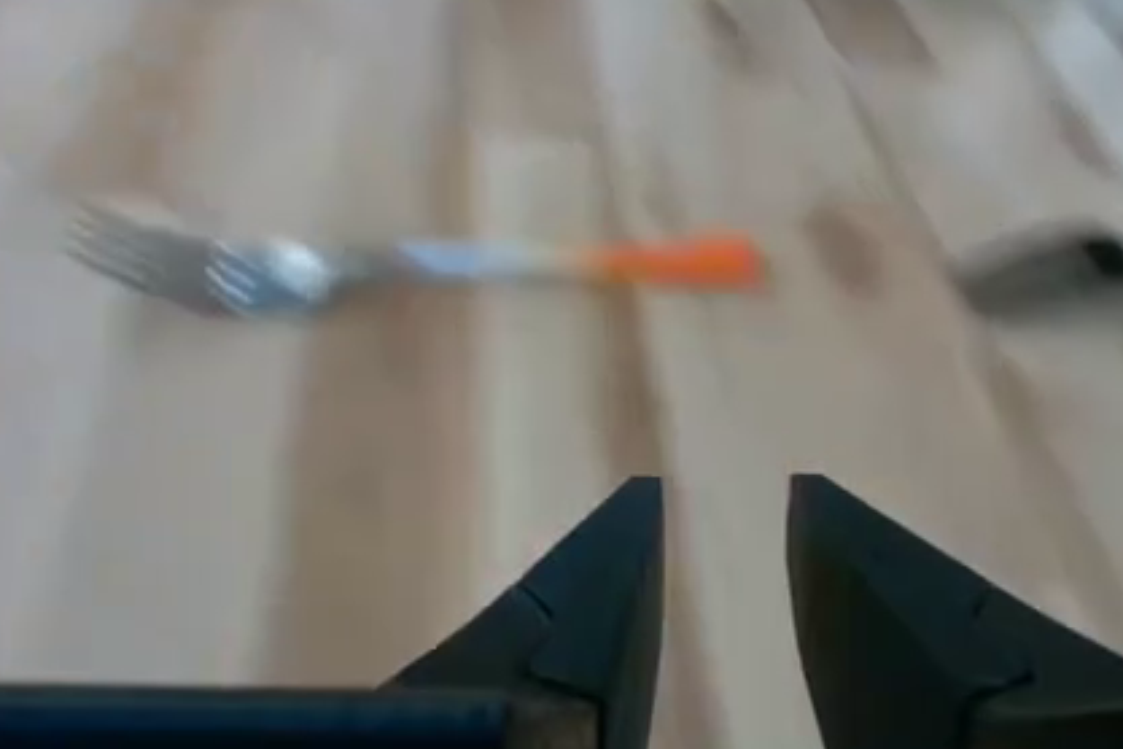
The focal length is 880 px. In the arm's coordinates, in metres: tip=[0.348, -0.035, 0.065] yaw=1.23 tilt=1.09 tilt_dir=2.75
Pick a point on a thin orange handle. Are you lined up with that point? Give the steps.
Thin orange handle: at (715, 259)
Going straight down, the gripper lands at: (674, 730)
Gap right in the picture ~ 0.012 m
Gap up in the picture ~ 0.131 m
Picture right, in the arm's axes = (cos(yaw), sin(yaw)) = (cos(1.23), sin(1.23)) = (0.334, 0.942)
Picture up, in the arm's axes = (-sin(yaw), cos(yaw)) = (-0.942, 0.334)
Move = gap right * picture right + gap up * picture up = 0.012 * (0.334, 0.942) + 0.131 * (-0.942, 0.334) = (-0.119, 0.055) m
Goal = tip + move = (0.348, -0.035) + (-0.119, 0.055) = (0.229, 0.020) m
Length of the move = sqrt((-0.119)**2 + 0.055**2) = 0.131 m
Lined up (within 0.02 m)? 0.131 >= 0.02, so no
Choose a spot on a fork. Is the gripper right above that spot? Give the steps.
Fork: at (254, 278)
Going straight down, the gripper lands at: (674, 730)
Gap right in the picture ~ -0.110 m
Gap up in the picture ~ 0.109 m
Picture right, in the arm's axes = (cos(yaw), sin(yaw)) = (cos(1.23), sin(1.23)) = (0.334, 0.942)
Picture up, in the arm's axes = (-sin(yaw), cos(yaw)) = (-0.942, 0.334)
Move = gap right * picture right + gap up * picture up = -0.110 * (0.334, 0.942) + 0.109 * (-0.942, 0.334) = (-0.139, -0.067) m
Goal = tip + move = (0.348, -0.035) + (-0.139, -0.067) = (0.209, -0.102) m
Length of the move = sqrt((-0.139)**2 + (-0.067)**2) = 0.154 m
Lined up (within 0.02 m)? 0.154 >= 0.02, so no
